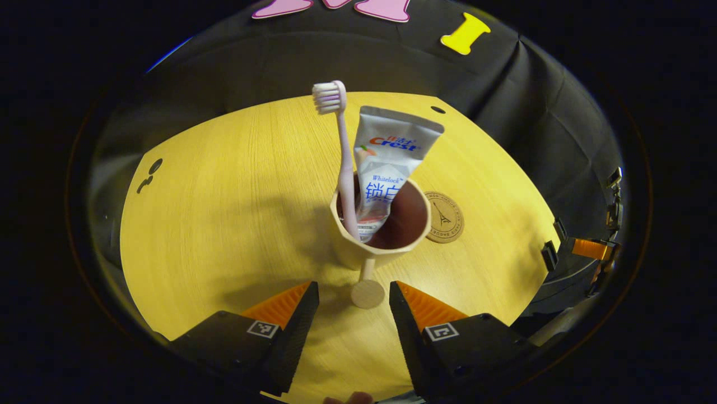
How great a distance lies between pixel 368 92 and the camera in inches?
18.03

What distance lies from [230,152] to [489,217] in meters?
0.500

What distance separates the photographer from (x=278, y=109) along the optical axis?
0.350 metres

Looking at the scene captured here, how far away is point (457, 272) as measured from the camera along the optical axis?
208mm

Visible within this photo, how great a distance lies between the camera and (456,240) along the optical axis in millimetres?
236

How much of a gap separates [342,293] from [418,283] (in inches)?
3.68

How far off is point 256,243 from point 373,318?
168mm

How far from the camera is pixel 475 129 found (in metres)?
0.469

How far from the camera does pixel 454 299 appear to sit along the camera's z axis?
0.185 meters

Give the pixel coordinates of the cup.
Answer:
(381, 233)

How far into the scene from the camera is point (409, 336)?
0.072 m

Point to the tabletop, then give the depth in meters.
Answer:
[224,213], 0.197 meters

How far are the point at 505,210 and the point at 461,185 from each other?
131mm

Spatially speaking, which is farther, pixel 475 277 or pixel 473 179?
pixel 473 179

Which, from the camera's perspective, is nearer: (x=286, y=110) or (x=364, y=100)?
(x=286, y=110)

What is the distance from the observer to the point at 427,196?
0.884 feet

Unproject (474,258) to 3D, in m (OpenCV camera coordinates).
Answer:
(0.179, 0.092, 0.223)

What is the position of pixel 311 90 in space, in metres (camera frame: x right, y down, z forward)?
(-0.124, -0.353, 0.378)
